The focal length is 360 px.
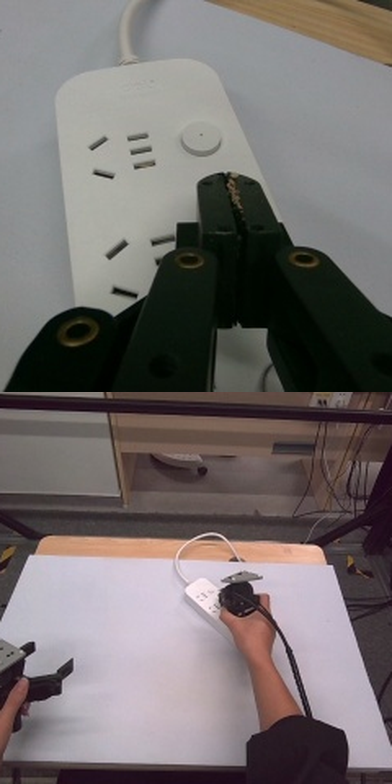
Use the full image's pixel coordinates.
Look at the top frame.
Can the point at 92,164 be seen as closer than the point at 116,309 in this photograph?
No

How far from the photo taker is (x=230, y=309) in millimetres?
79

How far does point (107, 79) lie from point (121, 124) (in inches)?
1.03

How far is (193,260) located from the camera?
0.241ft

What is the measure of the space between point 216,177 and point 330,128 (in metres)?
0.10

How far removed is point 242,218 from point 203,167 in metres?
0.04

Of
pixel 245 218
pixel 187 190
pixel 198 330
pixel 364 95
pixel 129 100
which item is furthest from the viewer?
pixel 364 95

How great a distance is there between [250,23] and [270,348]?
0.677 ft

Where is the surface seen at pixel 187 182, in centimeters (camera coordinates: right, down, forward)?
(-0.3, -0.5, 12.0)

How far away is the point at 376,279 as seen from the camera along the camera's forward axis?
0.14 m

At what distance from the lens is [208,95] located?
0.14m

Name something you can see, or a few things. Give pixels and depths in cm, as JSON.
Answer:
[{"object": "round button", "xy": [203, 138], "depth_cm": 12.8}]

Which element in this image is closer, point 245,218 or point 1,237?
point 245,218

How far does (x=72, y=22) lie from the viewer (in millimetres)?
217

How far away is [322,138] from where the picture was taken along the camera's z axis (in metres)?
0.18

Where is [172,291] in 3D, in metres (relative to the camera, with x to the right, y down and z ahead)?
(-0.004, 0.017, 0.063)

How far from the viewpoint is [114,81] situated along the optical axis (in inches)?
5.67

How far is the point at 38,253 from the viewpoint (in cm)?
13.6
